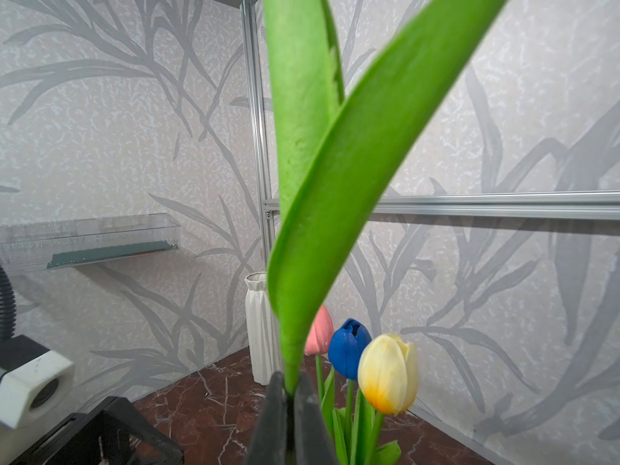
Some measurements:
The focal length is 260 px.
Q1. How far does the point at (509,159) lie from the point of view of this shot?
A) 40.7 cm
B) 12.0 cm
C) 27.1 cm
D) 18.0 cm
A1. A

Q2. Depth to the point at (54,18), please.
A) 23.8 cm
B) 103.4 cm
C) 11.4 cm
D) 49.6 cm
A2. D

Q3. Am I right that the point at (427,386) is closer to the camera than the point at (590,444), or not?
A) No
B) Yes
A3. A

Q4. Could you estimate how far the point at (517,74) is from the camera?
A) 38.7 cm
B) 18.6 cm
A4. A

